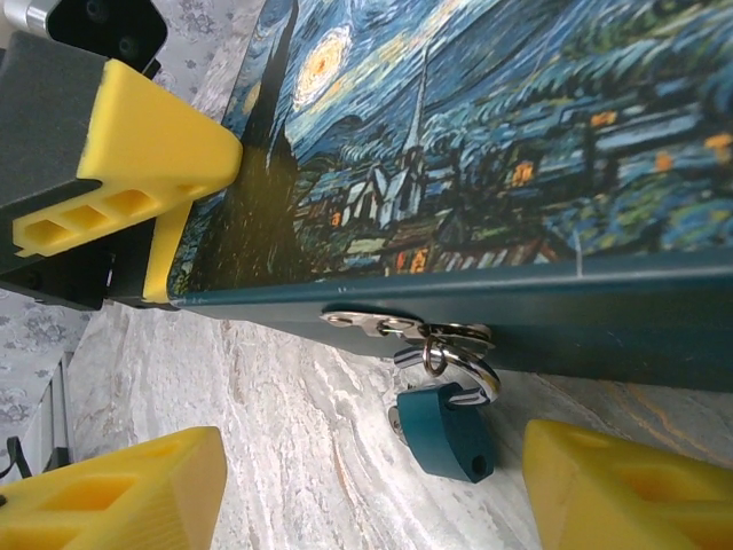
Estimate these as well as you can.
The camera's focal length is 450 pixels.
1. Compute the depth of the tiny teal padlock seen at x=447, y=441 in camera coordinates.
10.4 centimetres
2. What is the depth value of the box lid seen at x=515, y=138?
5.7 centimetres
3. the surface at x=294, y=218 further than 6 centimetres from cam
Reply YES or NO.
YES
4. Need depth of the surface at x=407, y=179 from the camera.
7.1 centimetres
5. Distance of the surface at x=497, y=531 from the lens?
11.4 centimetres
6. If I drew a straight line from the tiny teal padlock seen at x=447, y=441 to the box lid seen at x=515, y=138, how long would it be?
7.4 centimetres
